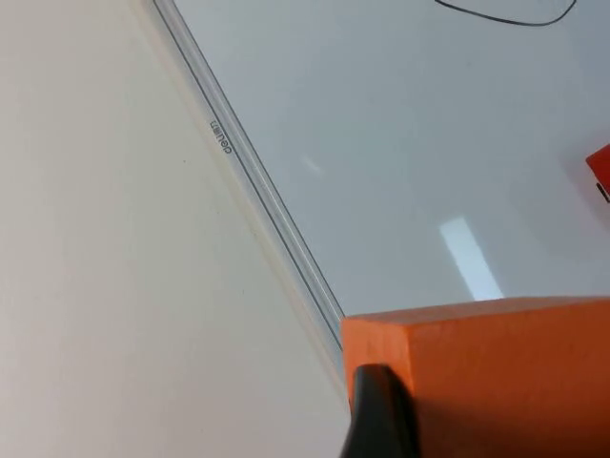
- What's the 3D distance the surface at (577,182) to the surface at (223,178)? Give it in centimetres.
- Approx. 21.3 centimetres
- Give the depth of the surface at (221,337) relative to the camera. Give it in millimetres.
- Approx. 327 millimetres
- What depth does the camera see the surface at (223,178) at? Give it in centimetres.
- Approx. 34.8 centimetres
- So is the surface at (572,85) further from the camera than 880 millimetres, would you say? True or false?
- False
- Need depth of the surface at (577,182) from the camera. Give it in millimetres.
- Approx. 357 millimetres
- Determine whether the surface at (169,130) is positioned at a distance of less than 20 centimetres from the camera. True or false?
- False
